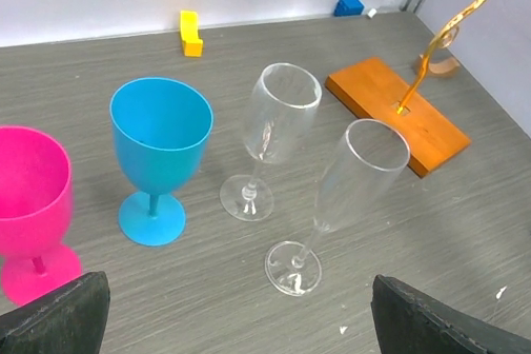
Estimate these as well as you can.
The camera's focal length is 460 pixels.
If a perception system reported the pink plastic goblet located at 6,172's side relative to the gripper in the camera view with left and right swapped by a bug, which side would it report, right or left?
Right
To drag the blue plastic goblet located at 162,114 away from the pink plastic goblet located at 6,172, should I pull it leftward in the picture?
No
If the items were listed from top to bottom as they appear in the image, would the pink plastic goblet located at 6,172 come after the blue plastic goblet located at 162,114?
Yes
